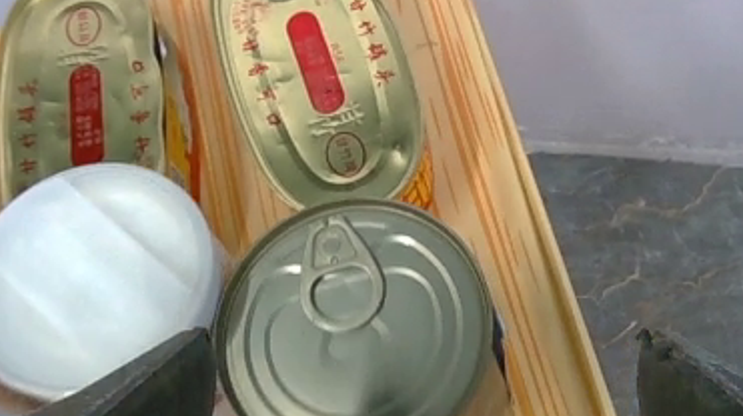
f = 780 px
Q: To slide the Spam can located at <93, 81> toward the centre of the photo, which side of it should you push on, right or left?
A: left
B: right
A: A
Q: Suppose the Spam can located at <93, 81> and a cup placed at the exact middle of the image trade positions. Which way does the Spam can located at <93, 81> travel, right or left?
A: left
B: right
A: B
